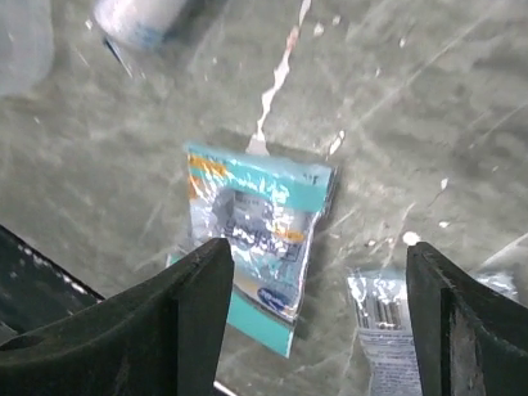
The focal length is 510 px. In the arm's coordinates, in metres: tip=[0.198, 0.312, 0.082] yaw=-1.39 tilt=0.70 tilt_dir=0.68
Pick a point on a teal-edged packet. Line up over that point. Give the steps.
Teal-edged packet: at (265, 203)
Going straight down, the gripper lands at: (394, 183)
Error right in the picture: about -0.054 m
Error up in the picture: about -0.011 m
Picture right, in the arm's axes = (cos(yaw), sin(yaw)) = (cos(-1.39), sin(-1.39)) = (0.180, -0.984)
Picture up, in the arm's axes = (-sin(yaw), cos(yaw)) = (0.984, 0.180)
Move = error right * picture right + error up * picture up = -0.054 * (0.180, -0.984) + (-0.011) * (0.984, 0.180) = (-0.021, 0.051) m
Goal = tip + move = (0.198, 0.312) + (-0.021, 0.051) = (0.177, 0.363) m
Length of the move = sqrt((-0.021)^2 + 0.051^2) = 0.055 m
Lined up before the move (within 0.02 m)? 0.055 >= 0.02, so no
